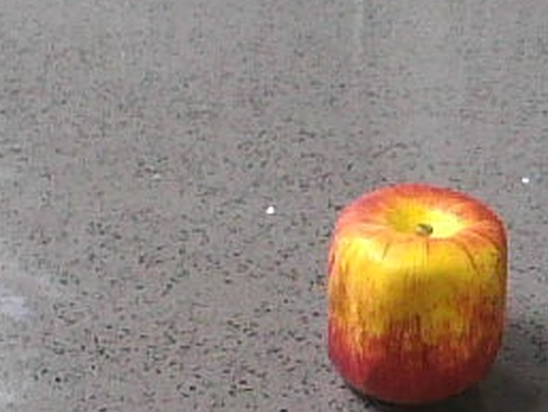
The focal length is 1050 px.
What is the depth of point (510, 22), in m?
0.661
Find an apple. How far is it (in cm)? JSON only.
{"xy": [416, 248], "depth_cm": 34.6}
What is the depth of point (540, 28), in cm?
65.3
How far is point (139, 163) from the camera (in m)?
0.517
